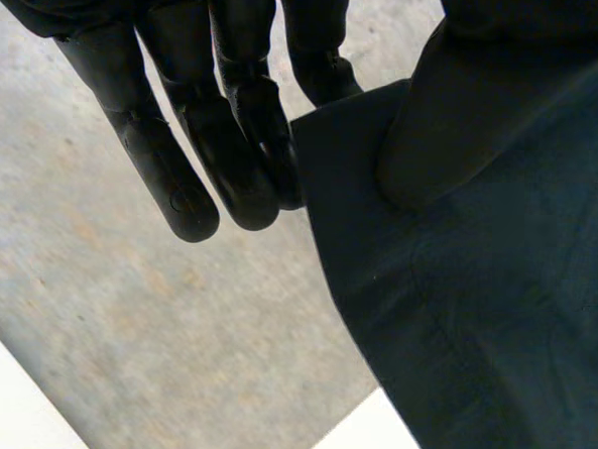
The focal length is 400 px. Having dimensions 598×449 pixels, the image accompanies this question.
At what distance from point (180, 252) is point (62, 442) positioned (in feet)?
1.18

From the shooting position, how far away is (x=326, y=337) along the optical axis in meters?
0.78

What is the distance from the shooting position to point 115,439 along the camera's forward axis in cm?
70.0

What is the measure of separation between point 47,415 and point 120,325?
7.01 inches

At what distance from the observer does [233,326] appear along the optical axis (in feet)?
2.48

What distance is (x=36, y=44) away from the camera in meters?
0.74

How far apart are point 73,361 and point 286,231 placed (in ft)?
1.50

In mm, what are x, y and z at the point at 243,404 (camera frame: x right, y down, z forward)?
(-106, 343, 744)

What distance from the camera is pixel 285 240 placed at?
787 mm

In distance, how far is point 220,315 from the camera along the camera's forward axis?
752 millimetres

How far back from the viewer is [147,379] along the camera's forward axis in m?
0.72

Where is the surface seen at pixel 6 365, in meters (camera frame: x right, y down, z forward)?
(-0.489, 0.236, 0.651)

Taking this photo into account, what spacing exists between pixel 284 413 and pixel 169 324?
28.0 centimetres

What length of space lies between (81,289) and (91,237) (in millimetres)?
95

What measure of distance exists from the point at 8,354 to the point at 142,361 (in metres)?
0.22

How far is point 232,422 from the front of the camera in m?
0.74

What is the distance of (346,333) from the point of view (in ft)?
2.60

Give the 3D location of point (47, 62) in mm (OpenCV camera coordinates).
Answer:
(-470, -304, 742)
